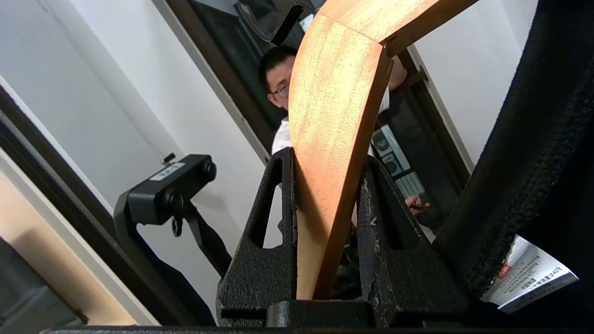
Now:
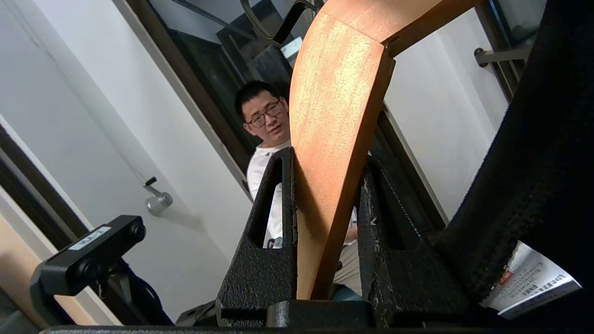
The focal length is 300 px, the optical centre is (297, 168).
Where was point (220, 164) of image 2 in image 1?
[241, 141]
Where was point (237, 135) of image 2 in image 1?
[260, 109]
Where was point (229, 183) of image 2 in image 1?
[251, 160]
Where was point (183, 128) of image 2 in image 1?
[202, 101]
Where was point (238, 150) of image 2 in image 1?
[261, 125]
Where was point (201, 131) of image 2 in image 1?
[222, 105]
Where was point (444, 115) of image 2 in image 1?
[494, 84]
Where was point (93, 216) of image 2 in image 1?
[110, 194]
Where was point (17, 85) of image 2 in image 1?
[27, 53]
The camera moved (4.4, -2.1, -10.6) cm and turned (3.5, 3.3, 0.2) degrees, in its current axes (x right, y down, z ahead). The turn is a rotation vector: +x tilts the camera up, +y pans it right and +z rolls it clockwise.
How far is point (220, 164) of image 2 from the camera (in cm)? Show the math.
Match in image 1: (241, 141)
Lens distortion: small
With the camera's turn undone = (241, 141) rotated by (-3.5, -3.3, -0.2) degrees = (223, 159)
Disparity in y = 159 − 164 = -5 px, too small to triangulate
Depth ≈ 145.4 cm
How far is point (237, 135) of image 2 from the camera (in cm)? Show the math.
Match in image 1: (260, 109)
Lens distortion: small
With the camera's turn undone = (260, 109) rotated by (-3.5, -3.3, -0.2) degrees = (243, 128)
Disparity in y = 128 − 135 = -7 px, too small to triangulate
Depth ≈ 151.7 cm
